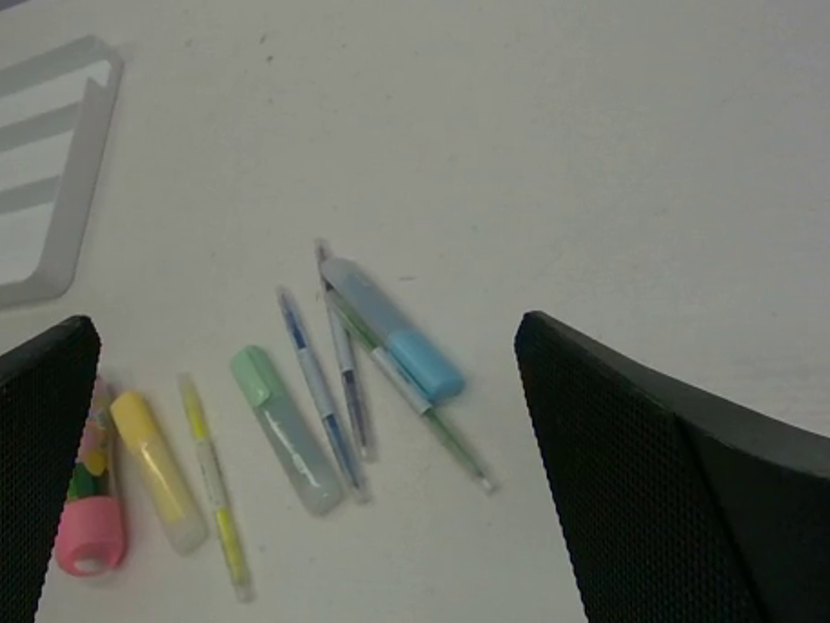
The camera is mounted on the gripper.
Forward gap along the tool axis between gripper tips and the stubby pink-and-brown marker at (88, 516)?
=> 6.2cm.
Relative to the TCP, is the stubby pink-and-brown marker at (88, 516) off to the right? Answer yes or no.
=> No.
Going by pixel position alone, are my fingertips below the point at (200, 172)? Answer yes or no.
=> Yes.
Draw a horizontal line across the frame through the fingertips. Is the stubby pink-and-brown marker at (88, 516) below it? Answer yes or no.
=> Yes.
